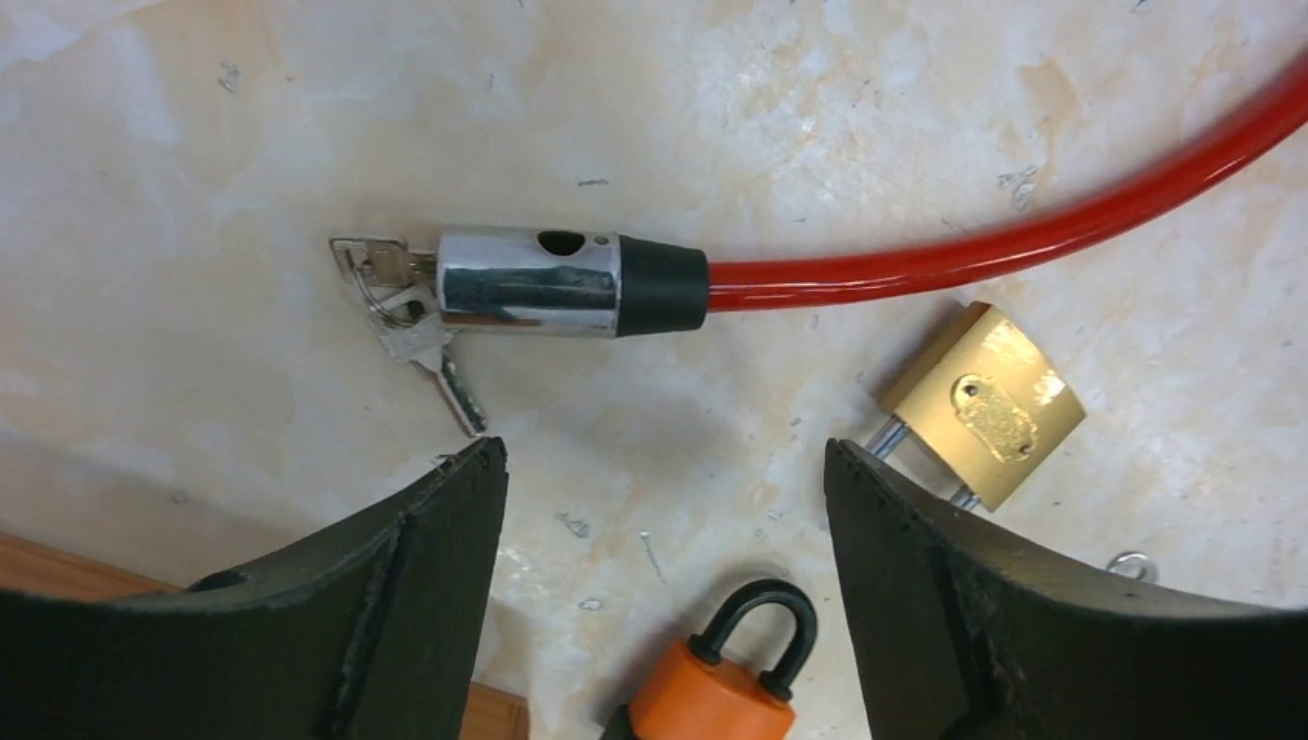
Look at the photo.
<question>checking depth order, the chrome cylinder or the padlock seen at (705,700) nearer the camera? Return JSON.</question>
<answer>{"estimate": "chrome cylinder"}</answer>
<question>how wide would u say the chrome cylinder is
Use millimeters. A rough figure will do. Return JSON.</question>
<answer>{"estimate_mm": 22}</answer>
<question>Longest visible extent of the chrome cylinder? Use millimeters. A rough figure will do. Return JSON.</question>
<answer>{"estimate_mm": 39}</answer>
